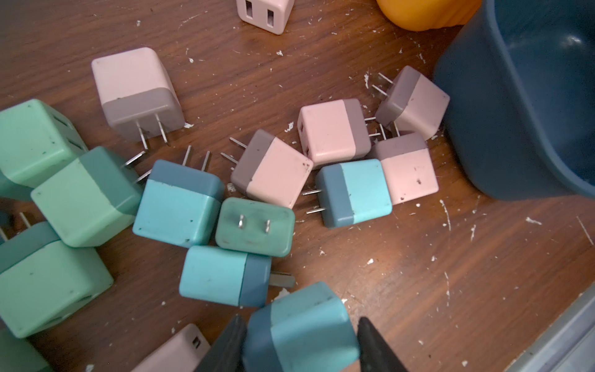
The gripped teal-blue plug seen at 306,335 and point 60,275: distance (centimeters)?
13.5 cm.
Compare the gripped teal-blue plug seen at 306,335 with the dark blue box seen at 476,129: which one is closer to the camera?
The gripped teal-blue plug.
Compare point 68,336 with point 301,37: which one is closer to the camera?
Point 68,336.
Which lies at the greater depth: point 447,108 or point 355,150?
Point 447,108.
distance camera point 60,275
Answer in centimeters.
11.1 cm.
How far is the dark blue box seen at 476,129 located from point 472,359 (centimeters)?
17.1 cm.
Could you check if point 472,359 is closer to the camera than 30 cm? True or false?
True.
